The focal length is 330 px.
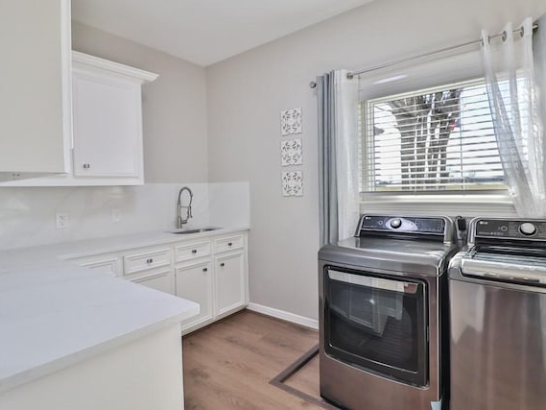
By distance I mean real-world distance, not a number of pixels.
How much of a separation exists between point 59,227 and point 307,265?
79.8 inches

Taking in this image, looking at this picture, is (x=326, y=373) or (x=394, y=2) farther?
(x=394, y=2)

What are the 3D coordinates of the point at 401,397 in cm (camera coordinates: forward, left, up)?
(160, -65, -96)

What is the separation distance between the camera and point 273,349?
101 inches

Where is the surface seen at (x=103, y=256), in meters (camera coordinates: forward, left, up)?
(2.27, 1.16, -0.35)

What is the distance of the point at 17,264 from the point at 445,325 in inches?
87.0

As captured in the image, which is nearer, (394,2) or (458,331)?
(458,331)

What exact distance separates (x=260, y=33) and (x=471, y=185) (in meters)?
2.17

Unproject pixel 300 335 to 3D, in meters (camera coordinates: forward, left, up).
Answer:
(2.77, -0.24, -1.11)

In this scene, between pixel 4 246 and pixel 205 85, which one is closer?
pixel 4 246

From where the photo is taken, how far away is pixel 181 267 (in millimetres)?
2762

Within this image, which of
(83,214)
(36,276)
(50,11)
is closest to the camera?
(50,11)

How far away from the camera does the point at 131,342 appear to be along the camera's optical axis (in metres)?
0.89

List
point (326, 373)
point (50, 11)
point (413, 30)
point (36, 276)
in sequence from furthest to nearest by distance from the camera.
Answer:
point (413, 30), point (326, 373), point (36, 276), point (50, 11)

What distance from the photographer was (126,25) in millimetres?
2777

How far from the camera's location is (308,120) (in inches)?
112

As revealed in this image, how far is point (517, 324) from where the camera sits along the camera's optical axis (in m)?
1.32

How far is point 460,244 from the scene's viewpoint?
1954mm

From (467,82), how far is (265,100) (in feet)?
5.71

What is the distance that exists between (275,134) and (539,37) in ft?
6.53

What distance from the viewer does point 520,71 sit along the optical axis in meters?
1.76

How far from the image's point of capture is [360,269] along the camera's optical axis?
1.74m

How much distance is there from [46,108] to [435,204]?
7.15 feet
